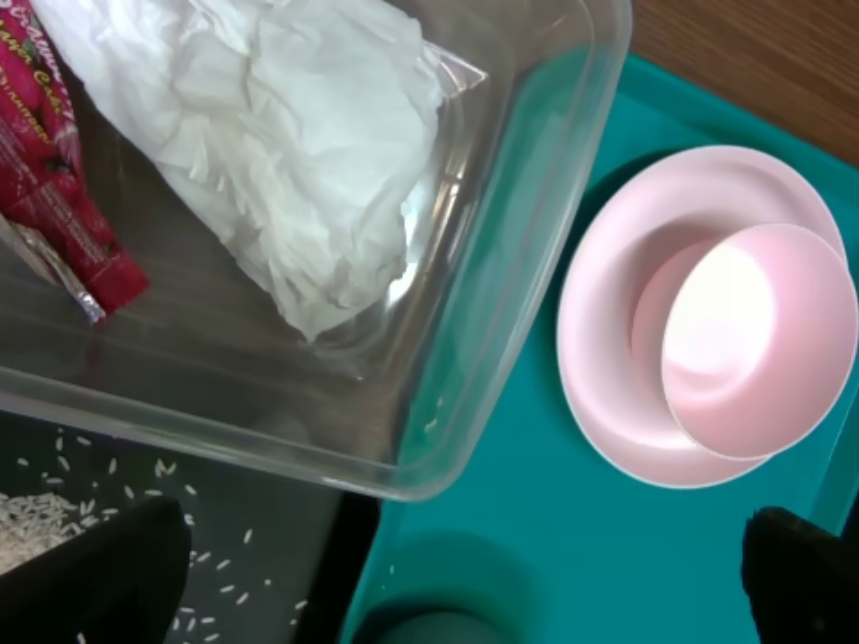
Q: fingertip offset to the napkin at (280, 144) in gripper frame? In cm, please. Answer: Left 7.1 centimetres, up 3.7 centimetres and forward 15.6 centimetres
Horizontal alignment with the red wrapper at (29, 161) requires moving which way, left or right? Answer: Left
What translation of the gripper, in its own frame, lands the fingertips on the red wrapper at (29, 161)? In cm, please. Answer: Left 15.3 centimetres, up 3.5 centimetres and forward 13.4 centimetres
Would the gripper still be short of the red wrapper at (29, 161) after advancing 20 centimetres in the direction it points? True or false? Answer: False
